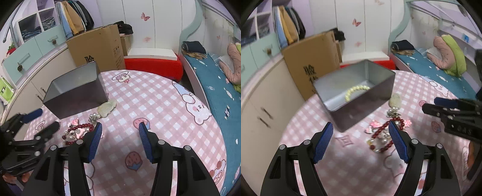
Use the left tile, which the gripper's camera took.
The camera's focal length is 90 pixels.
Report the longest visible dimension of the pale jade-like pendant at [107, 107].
1.9 inches

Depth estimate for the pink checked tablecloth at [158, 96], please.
7.7 inches

